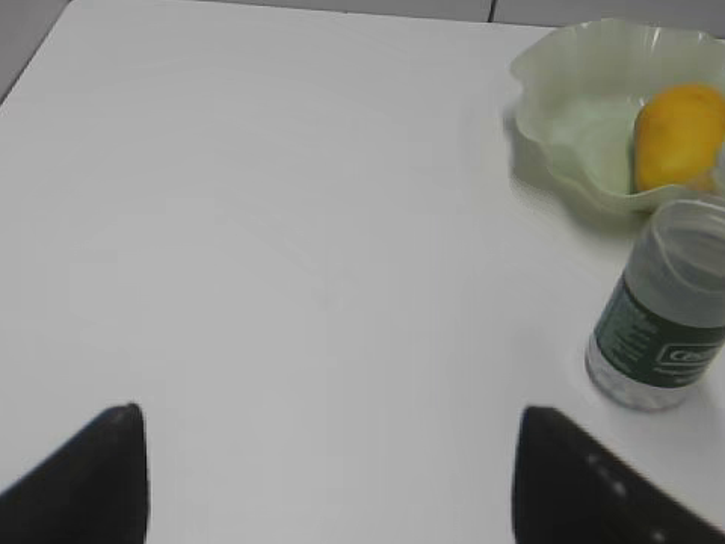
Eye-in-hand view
Question: lateral offset of the bottle from the end effector's fingertips. Answer in millimeters. A rough figure will do.
Answer: right: 170

Question: After going 100 millimeters forward, am I still short of the bottle? Answer yes or no.
Answer: Yes

